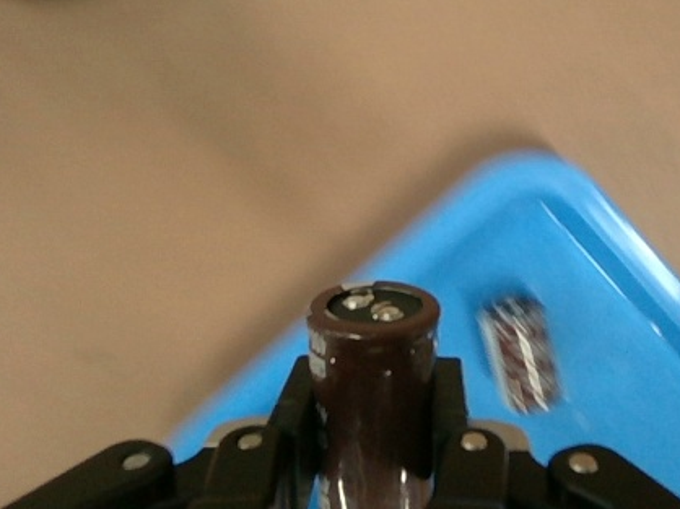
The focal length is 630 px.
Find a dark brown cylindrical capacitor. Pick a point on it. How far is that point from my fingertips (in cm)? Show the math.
Where the fingertips would meet: at (377, 415), depth ≈ 16.4 cm
Dark brown cylindrical capacitor: at (373, 332), depth ≈ 12.9 cm
Ahead = object depth - fingertip depth = 12.9 - 16.4 = -3.5 cm
Right of the fingertips ≈ 0.1 cm
Down from the fingertips ≈ -3.1 cm
Distance = sqrt(ahead^2 + right^2 + down^2) = sqrt((-3.5)^2 + 0.1^2 + (-3.1)^2) = 4.7 cm
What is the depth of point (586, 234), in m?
0.286
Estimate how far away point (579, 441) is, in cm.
32.1
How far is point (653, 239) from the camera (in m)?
0.302
